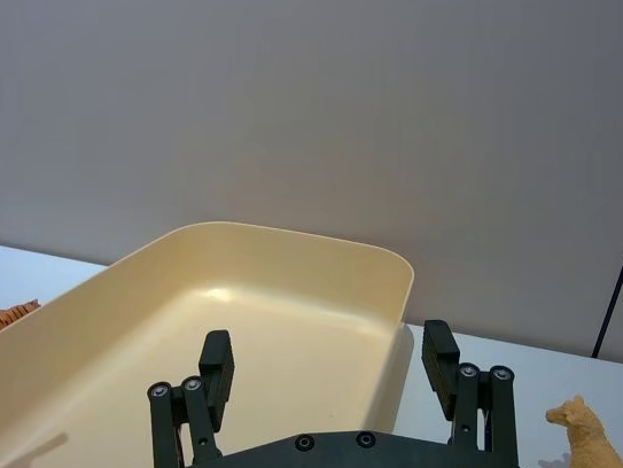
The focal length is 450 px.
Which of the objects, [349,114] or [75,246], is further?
[75,246]

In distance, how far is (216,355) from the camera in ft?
0.530

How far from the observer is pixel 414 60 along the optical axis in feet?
1.202

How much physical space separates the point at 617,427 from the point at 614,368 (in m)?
0.072

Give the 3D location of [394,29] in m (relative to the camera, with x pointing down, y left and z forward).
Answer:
(-0.165, -0.066, 0.362)

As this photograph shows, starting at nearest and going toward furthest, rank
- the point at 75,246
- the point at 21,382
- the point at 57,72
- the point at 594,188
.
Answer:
the point at 21,382 → the point at 594,188 → the point at 57,72 → the point at 75,246

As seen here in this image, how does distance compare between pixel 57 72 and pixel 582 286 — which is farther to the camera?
pixel 57 72

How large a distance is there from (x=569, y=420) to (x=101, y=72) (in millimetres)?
494

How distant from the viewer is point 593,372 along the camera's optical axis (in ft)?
1.275

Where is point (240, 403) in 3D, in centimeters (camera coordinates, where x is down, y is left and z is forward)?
(13.4, 5.6, 35.5)

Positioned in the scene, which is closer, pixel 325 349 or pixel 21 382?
pixel 21 382

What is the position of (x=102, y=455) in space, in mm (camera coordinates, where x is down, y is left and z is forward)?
(155, 145, 311)

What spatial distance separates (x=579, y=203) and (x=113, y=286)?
0.404 m

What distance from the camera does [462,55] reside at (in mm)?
355

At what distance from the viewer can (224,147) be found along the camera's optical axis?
1.471ft

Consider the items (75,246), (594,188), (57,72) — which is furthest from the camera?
(75,246)

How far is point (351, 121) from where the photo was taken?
0.401m

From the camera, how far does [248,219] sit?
473 millimetres

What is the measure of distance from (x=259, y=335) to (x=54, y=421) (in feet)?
0.579

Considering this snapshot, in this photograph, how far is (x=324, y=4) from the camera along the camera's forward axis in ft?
1.214

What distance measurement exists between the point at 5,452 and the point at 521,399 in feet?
1.258

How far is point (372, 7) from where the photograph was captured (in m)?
0.360

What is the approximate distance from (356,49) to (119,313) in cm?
30.6
